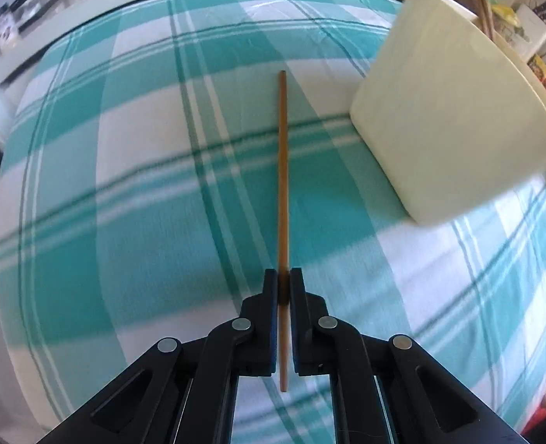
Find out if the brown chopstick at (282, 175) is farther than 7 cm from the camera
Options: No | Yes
Yes
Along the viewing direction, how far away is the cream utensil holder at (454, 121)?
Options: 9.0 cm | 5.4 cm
9.0 cm
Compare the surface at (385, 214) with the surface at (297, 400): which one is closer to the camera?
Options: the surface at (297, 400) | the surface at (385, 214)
the surface at (297, 400)
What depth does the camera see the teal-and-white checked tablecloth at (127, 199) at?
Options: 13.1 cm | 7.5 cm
13.1 cm
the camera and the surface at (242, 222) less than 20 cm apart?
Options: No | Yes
Yes
